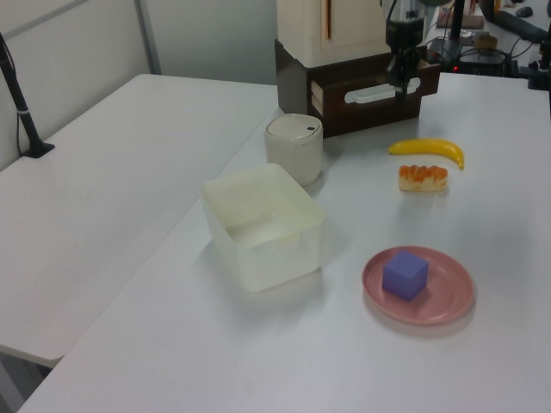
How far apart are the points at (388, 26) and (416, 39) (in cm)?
6.1
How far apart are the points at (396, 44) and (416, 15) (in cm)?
6.7
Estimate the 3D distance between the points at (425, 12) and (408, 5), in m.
0.046
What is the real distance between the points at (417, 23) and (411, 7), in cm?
4.9
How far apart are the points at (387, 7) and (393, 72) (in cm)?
12.7
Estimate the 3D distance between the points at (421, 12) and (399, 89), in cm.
17.3
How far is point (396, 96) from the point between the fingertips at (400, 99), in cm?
1.8
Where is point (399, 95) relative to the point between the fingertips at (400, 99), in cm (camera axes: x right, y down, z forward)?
-0.6, -0.4, -1.9
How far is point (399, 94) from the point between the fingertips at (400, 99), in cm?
2.3
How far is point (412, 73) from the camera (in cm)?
114.7
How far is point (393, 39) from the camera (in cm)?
106.6
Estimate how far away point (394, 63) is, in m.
1.085
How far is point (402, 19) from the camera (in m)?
1.028
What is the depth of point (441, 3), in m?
0.906
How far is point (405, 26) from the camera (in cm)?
104.5
